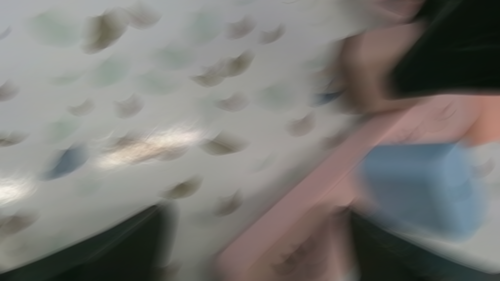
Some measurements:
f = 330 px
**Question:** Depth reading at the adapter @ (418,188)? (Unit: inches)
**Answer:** 5.3 inches

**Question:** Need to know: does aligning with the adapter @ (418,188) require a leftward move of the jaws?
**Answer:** no

